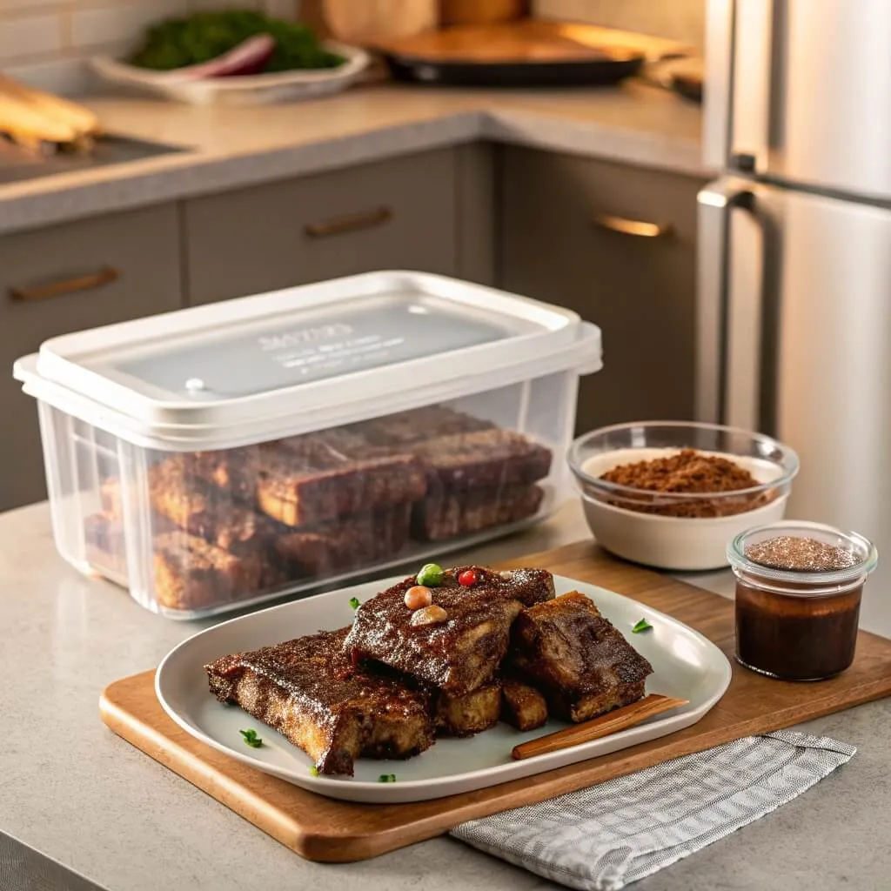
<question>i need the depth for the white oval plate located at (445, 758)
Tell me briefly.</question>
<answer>1.2m.</answer>
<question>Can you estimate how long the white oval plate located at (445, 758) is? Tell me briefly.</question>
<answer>0.3m end to end.</answer>
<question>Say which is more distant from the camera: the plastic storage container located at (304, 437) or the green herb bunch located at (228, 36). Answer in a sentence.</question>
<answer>That would be the green herb bunch.</answer>
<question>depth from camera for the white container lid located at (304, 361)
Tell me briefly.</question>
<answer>Close to 1.5m.</answer>
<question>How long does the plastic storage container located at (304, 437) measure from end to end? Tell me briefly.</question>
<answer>About 0.3m, I think.</answer>
